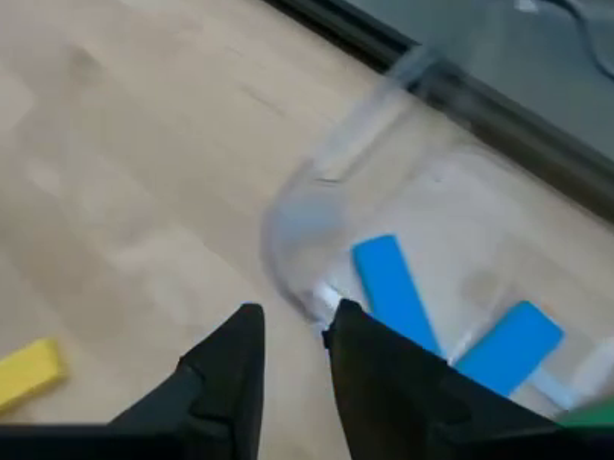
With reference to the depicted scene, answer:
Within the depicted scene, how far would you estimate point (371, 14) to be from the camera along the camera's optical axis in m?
0.320

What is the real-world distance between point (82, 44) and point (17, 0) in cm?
8.0

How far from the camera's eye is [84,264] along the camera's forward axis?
29.3cm

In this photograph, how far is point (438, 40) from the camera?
31.2 centimetres

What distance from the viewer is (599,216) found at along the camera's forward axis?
0.941ft

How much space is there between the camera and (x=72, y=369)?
0.893ft

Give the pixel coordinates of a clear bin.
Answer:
(496,189)

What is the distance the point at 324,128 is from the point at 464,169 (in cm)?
8.7

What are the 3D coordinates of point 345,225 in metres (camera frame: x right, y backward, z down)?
(0.022, -0.294, -0.003)

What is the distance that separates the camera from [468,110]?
0.987 feet

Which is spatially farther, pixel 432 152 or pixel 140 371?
pixel 432 152

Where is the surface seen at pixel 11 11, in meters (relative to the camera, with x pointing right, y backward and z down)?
(-0.232, -0.366, -0.173)

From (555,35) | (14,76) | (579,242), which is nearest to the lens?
(579,242)

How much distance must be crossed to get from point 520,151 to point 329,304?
14.0 cm

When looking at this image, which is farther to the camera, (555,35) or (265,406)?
(555,35)

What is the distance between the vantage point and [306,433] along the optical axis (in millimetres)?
257

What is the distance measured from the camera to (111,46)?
34.8cm

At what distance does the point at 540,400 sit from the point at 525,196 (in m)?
0.111
